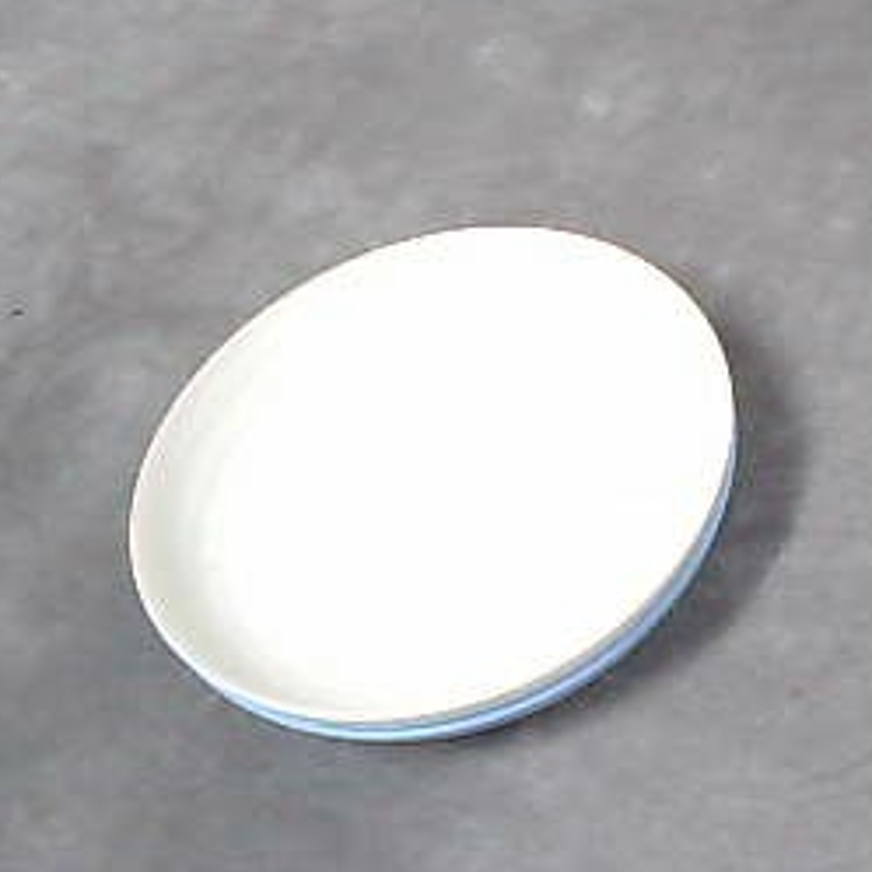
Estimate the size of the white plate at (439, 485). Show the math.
Actual span ≈ 19.7 cm
Edges: (160, 625), (717, 346)
Span in the image = sqrt((717 - 160)^2 + (625 - 346)^2) = 623 px
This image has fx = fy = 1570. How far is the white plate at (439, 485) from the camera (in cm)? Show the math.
Depth = focal length * actual span / span in the image = 1570 * 19.7 / 623 = 49.6 cm
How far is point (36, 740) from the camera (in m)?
0.522
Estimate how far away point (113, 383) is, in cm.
60.7
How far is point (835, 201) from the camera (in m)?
0.572
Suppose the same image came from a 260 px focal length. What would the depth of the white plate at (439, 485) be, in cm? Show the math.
Depth = focal length * actual span / span in the image = 260 * 19.7 / 623 = 8.2 cm
